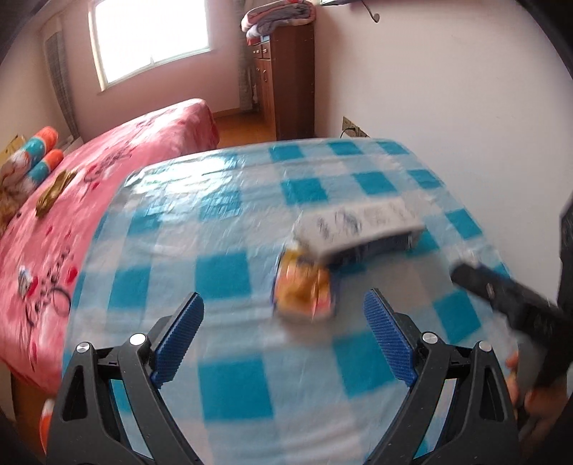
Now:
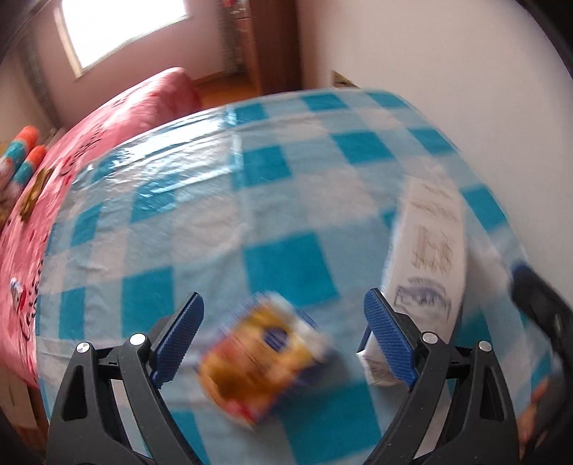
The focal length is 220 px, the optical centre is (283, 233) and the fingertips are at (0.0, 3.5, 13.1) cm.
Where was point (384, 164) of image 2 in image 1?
[388, 194]
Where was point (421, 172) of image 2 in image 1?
[416, 200]
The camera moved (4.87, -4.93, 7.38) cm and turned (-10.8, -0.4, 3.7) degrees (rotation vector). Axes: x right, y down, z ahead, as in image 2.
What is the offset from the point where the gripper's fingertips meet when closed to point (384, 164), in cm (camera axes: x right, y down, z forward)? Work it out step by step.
Same point in image 1: (388, 194)
Lens distortion: too large to triangulate
Depth by eye ≈ 20.2 cm
Right of the camera ≈ 10.5 cm
Down from the camera ≈ -7.2 cm
Offset = (right, down, depth) - fingertips = (10.5, -7.2, 20.2) - (0.0, 3.5, 13.1) = (10.5, -10.7, 7.1) cm
Between the fingers? no
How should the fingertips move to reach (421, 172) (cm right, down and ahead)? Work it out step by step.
Same point in image 1: (416, 200)
Lens distortion: too large to triangulate
Depth by eye ≈ 19.5 cm
Right of the camera ≈ 14.8 cm
Down from the camera ≈ -6.5 cm
Offset = (right, down, depth) - fingertips = (14.8, -6.5, 19.5) - (0.0, 3.5, 13.1) = (14.8, -10.0, 6.4) cm
Between the fingers? no
